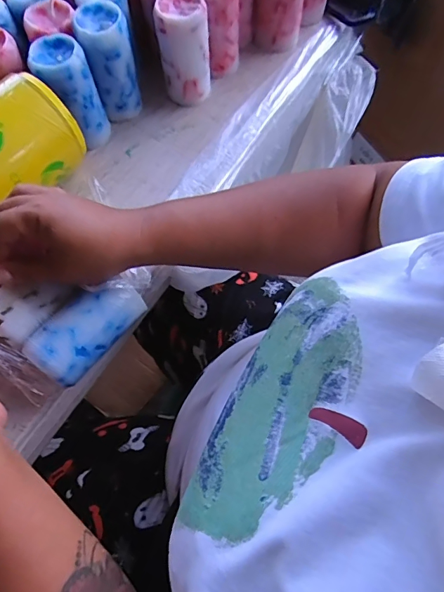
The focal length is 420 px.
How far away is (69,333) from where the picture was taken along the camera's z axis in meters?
0.313

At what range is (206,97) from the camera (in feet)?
1.586

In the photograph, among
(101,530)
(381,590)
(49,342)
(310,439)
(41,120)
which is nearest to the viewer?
(381,590)

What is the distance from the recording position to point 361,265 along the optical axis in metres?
0.254

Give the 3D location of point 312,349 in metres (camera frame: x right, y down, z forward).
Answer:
(0.050, 0.030, 0.235)

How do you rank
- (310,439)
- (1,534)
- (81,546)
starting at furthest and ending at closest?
(81,546), (1,534), (310,439)

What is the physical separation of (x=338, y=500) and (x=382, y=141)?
65.7 cm

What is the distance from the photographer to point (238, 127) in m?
0.470

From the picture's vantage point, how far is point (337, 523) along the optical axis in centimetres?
17.3

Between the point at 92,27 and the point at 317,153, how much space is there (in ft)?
1.038

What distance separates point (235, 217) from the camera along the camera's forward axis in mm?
328

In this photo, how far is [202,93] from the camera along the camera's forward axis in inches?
18.76

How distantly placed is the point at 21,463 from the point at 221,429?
14.8 centimetres

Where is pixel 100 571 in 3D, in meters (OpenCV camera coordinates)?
(-0.081, 0.183, 0.265)

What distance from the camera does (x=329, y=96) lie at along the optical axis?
1.782 feet

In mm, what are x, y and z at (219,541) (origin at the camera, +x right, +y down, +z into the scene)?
(-1, 121, 199)

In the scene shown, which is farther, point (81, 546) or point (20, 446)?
point (20, 446)

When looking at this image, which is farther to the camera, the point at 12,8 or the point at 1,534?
the point at 12,8

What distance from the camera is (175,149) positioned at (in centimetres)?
45.6

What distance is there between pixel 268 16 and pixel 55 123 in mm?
280

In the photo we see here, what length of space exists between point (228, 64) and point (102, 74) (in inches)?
5.94

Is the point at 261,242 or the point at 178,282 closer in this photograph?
the point at 261,242
